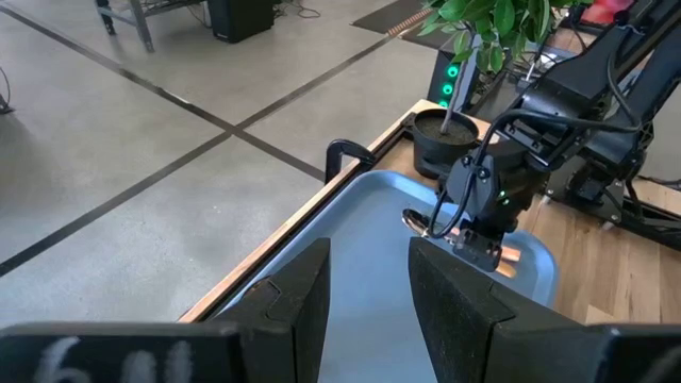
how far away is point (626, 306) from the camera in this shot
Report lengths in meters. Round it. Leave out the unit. 0.5
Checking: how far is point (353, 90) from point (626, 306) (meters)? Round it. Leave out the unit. 2.4
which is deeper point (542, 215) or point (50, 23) point (50, 23)
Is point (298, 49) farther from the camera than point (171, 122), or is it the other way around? point (298, 49)
